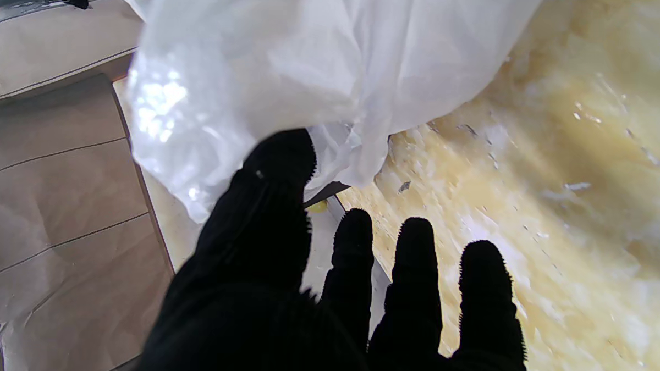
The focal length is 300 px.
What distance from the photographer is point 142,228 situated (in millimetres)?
534

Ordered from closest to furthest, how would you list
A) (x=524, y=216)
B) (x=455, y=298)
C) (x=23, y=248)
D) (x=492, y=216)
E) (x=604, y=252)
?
(x=604, y=252)
(x=524, y=216)
(x=492, y=216)
(x=455, y=298)
(x=23, y=248)

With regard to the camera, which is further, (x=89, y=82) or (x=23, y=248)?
(x=89, y=82)

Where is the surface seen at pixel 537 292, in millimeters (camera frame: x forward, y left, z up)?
(224, -152, -79)

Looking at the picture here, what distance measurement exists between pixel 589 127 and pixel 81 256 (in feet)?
2.158

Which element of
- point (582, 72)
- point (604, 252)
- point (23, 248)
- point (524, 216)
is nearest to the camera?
point (582, 72)

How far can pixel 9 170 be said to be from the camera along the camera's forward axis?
571 millimetres

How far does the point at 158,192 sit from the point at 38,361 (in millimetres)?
307

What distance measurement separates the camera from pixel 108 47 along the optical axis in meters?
0.773

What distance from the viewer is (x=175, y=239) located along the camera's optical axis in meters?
0.530

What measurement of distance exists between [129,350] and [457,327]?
1.472ft

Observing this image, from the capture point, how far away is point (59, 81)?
72.8 cm

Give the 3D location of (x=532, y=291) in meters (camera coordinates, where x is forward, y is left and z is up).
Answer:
(0.226, -0.150, -0.078)

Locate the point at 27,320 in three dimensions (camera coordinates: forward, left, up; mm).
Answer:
(422, 450, -200)

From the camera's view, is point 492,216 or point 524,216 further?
point 492,216

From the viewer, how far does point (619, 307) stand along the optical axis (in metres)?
0.172

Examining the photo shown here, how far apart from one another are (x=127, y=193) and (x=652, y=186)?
69.9 centimetres

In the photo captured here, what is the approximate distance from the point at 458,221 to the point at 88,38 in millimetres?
999

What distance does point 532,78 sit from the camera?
0.535 ft

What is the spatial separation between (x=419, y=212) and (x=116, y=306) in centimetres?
46.8

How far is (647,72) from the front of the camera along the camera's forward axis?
12.2 cm

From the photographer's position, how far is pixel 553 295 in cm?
21.2
